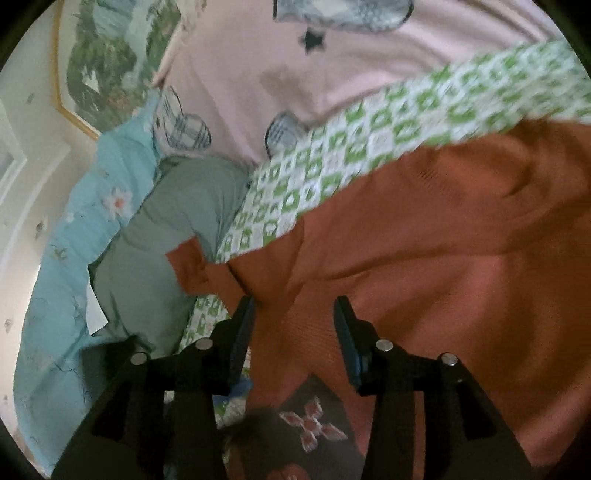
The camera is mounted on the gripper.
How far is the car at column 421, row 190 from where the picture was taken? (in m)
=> car not found
Is the point at column 212, row 184 further back in the scene than the point at column 255, row 268?
=> yes
Need the farther of the point at column 200, row 171 and the grey-green cushion from the camera.
=> the point at column 200, row 171
